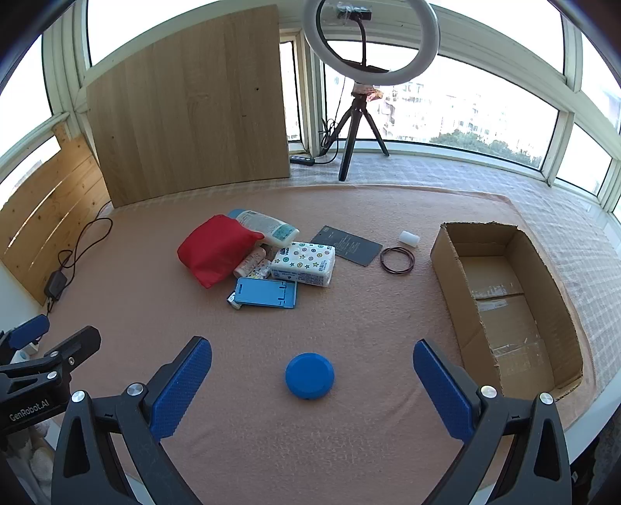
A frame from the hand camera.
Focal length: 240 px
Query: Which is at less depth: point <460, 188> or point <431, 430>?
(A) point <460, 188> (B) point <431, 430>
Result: B
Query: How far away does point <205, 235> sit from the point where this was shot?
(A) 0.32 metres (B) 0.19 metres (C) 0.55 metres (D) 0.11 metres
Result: A
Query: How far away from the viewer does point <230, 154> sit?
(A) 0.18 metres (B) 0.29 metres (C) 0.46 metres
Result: C
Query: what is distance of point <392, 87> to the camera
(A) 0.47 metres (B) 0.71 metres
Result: A
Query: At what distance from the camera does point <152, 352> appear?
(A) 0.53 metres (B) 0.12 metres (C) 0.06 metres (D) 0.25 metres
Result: D
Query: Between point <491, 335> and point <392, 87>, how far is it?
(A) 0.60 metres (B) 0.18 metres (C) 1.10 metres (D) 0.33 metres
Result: A
